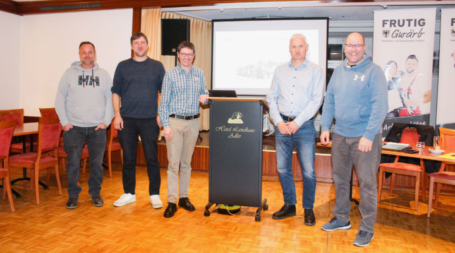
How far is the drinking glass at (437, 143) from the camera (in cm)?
344.1
